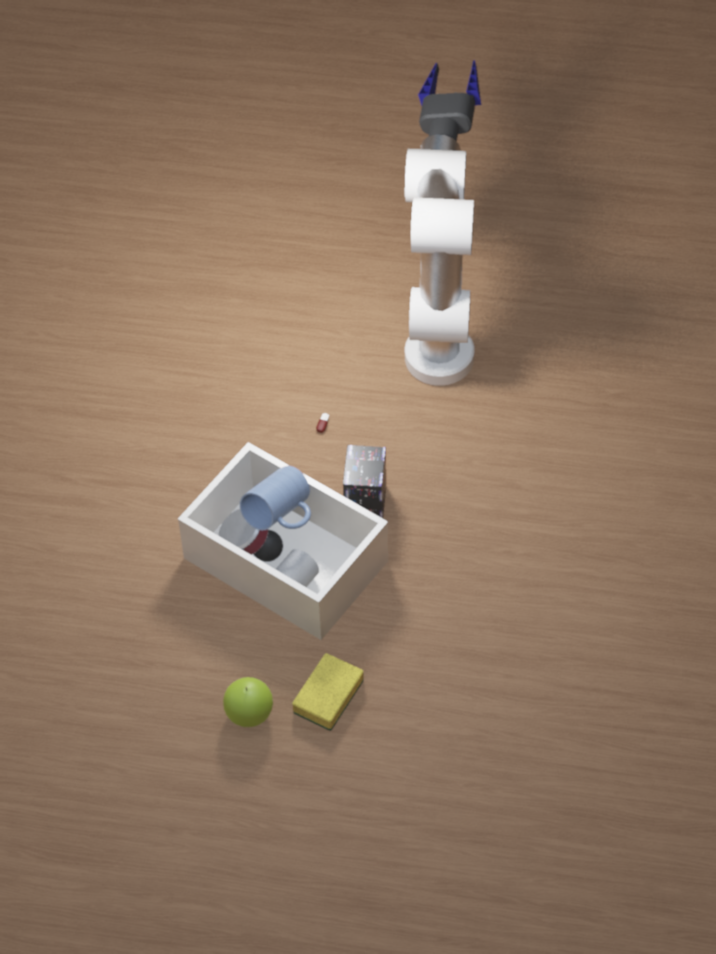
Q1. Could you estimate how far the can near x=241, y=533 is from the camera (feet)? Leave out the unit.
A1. 13.4

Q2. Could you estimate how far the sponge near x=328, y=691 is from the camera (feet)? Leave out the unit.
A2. 13.0

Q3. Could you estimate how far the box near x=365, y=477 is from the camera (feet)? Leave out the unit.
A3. 13.5

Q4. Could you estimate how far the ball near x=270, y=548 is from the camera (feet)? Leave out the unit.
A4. 13.5

